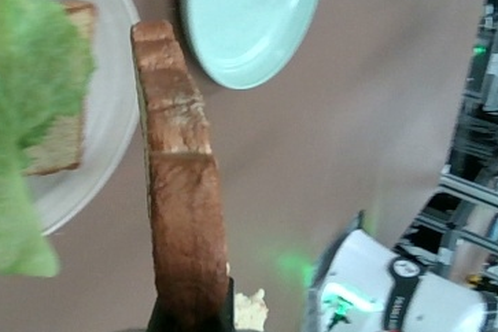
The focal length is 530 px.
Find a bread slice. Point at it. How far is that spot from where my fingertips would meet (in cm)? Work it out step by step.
Where the fingertips would meet: at (196, 306), depth ~ 16.4 cm
Bread slice: at (190, 251), depth ~ 12.9 cm
Forward = object depth - fingertip depth = 12.9 - 16.4 = -3.5 cm
Right of the fingertips ~ 0.1 cm
Down from the fingertips ~ -2.7 cm
Distance = sqrt(forward**2 + right**2 + down**2) = sqrt((-3.5)**2 + 0.1**2 + (-2.7)**2) = 4.4 cm
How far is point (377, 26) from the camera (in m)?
0.806
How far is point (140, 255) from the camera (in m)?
0.495
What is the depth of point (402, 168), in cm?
118.8
